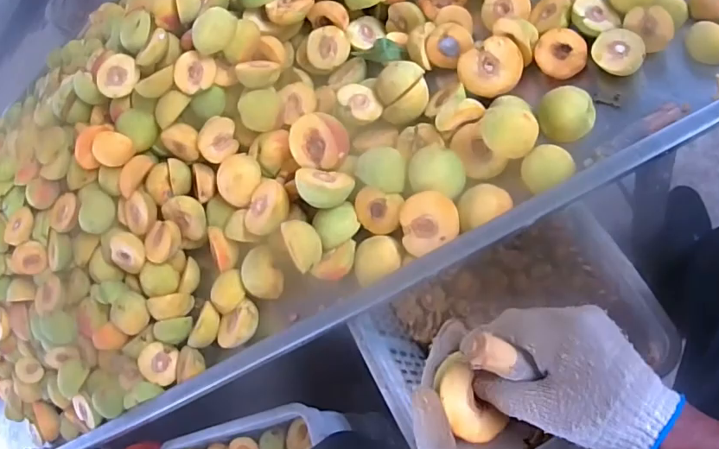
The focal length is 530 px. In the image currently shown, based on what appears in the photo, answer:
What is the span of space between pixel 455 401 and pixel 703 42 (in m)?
0.501

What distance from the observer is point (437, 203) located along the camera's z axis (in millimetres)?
569

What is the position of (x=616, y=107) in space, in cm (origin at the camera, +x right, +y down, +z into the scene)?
(29.0, -13.9, 55.0)

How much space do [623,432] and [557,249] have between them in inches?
24.35

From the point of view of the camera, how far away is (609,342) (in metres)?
0.310

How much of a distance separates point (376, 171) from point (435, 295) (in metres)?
0.415

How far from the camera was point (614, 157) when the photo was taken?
48.2 centimetres

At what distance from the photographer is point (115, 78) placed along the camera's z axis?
27.51 inches

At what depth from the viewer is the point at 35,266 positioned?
758mm

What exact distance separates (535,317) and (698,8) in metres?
0.481

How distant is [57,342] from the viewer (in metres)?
0.724

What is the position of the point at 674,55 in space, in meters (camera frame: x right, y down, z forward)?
(0.373, -0.213, 0.541)

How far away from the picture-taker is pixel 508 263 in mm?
896

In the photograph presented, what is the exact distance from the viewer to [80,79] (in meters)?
0.727

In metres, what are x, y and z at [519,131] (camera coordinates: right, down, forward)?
(0.162, -0.097, 0.524)

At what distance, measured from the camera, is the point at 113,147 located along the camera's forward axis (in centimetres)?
68.4

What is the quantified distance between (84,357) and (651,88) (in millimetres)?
891
